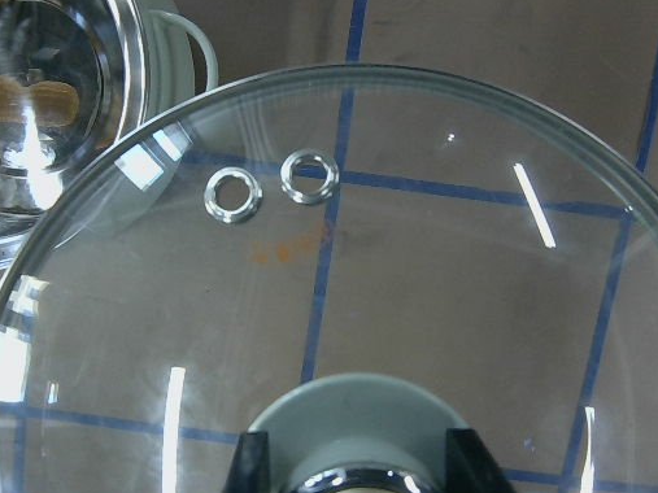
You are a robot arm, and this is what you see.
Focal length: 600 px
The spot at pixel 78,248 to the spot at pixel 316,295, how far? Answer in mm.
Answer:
The distance of the spot at pixel 78,248 from the spot at pixel 316,295 is about 217 millimeters.
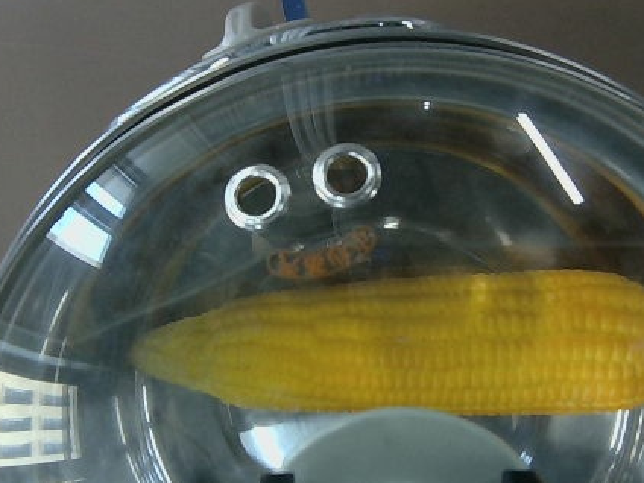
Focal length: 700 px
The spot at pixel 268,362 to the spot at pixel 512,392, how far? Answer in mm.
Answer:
The distance of the spot at pixel 268,362 from the spot at pixel 512,392 is about 79 millimeters.
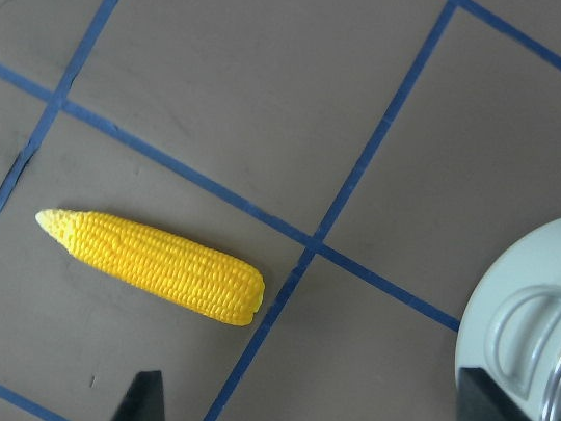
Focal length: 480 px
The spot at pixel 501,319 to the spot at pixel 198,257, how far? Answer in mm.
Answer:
The distance of the spot at pixel 501,319 from the spot at pixel 198,257 is about 211 millimeters.
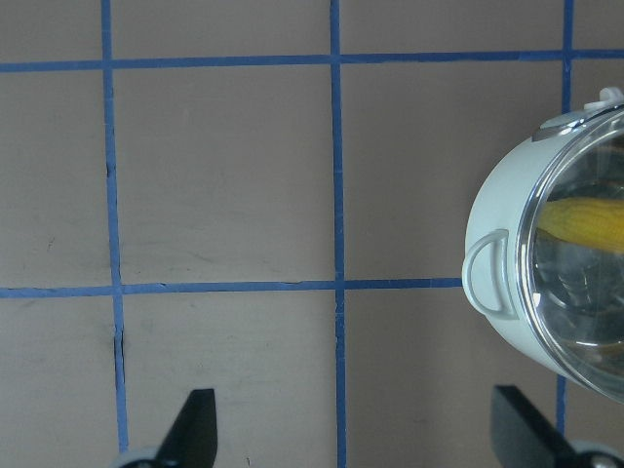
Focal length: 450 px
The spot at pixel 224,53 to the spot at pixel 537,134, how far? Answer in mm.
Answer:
The distance of the spot at pixel 224,53 from the spot at pixel 537,134 is about 316 millimeters.
